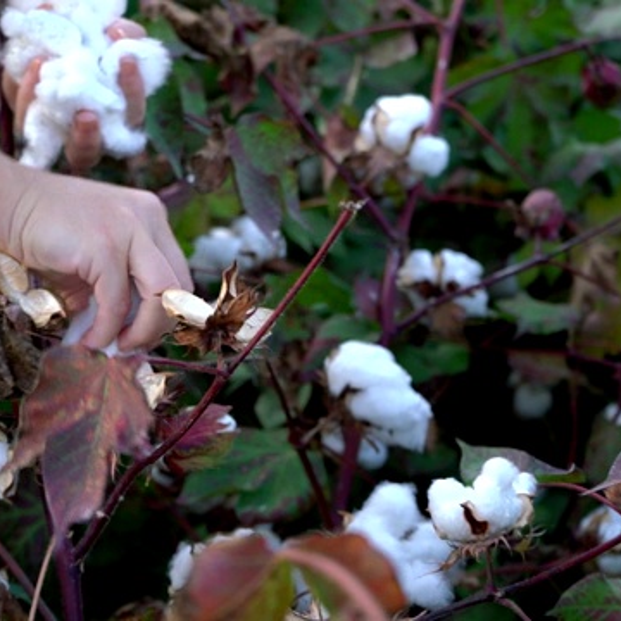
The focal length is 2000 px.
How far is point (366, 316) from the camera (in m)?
1.51
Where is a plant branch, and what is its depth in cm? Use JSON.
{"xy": [580, 237], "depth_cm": 156.7}
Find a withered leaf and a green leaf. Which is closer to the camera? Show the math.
Withered leaf: pixel (80, 426), depth ≈ 101.1 cm
Green leaf: pixel (254, 478), depth ≈ 141.3 cm
Comparison: 101.1 < 141.3
Answer: withered leaf
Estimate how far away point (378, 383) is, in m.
1.36
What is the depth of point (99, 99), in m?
1.26
